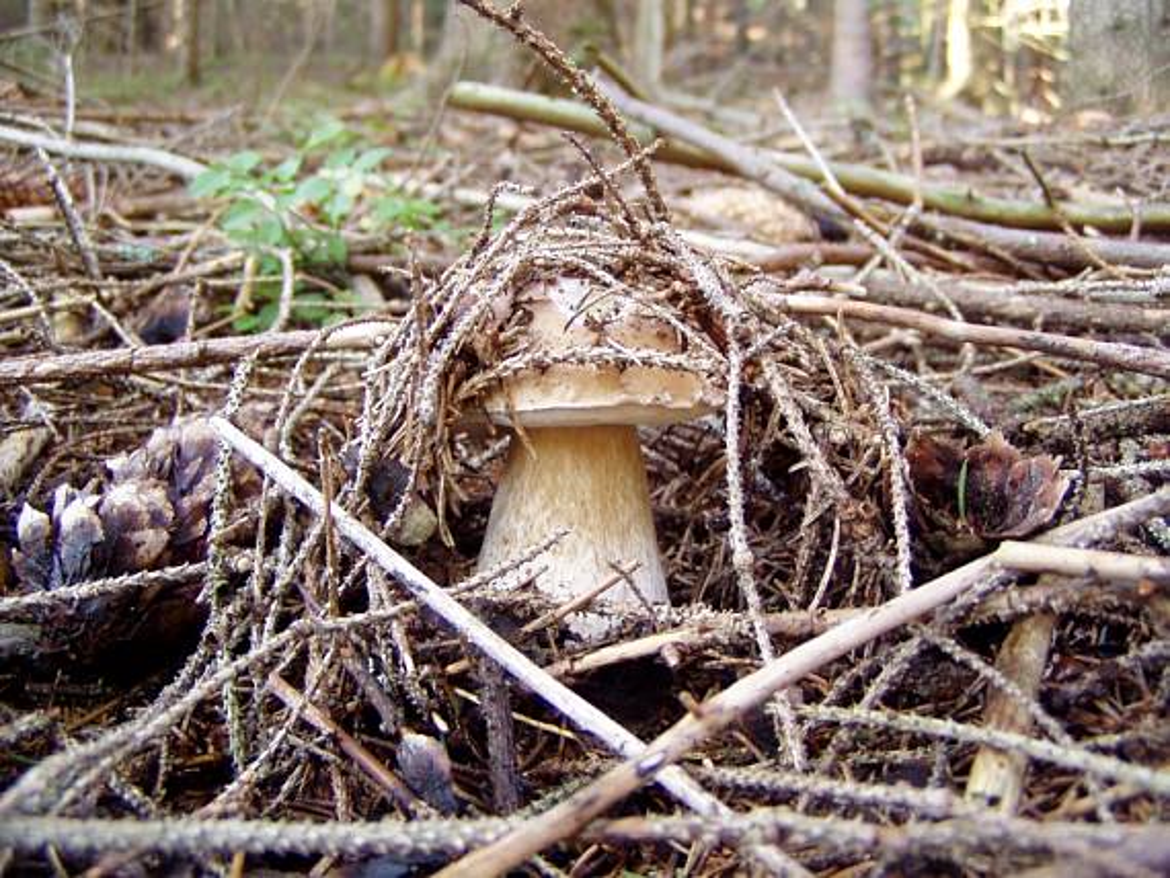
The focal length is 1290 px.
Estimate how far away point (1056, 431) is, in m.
0.361
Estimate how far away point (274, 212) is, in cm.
50.3
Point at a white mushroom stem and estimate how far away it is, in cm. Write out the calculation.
Pixel: (590, 517)
Endpoints: (538, 427), (622, 610)
Size in pixels = sqrt((622 - 538)^2 + (610 - 427)^2) = 201 px
True size ≈ 5.6 cm
Depth = focal length * true size / size in pixels = 1290 * 5.6 / 201 = 35.9 cm
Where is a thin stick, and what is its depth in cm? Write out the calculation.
Pixel: (462, 618)
Endpoints: (212, 421), (713, 811)
Size in pixels = sqrt((713 - 212)^2 + (811 - 421)^2) = 635 px
True size ≈ 13.9 cm
Depth = focal length * true size / size in pixels = 1290 * 13.9 / 635 = 28.2 cm
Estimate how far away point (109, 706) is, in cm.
32.0
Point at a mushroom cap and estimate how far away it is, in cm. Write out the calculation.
Pixel: (596, 380)
Endpoints: (526, 347), (717, 392)
Size in pixels = sqrt((717 - 526)^2 + (392 - 347)^2) = 196 px
True size ≈ 4.9 cm
Depth = focal length * true size / size in pixels = 1290 * 4.9 / 196 = 32.3 cm
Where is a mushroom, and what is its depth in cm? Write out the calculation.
Pixel: (586, 450)
Endpoints: (581, 634), (590, 282)
Size in pixels = sqrt((590 - 581)^2 + (634 - 282)^2) = 352 px
True size ≈ 9.7 cm
Depth = focal length * true size / size in pixels = 1290 * 9.7 / 352 = 35.5 cm
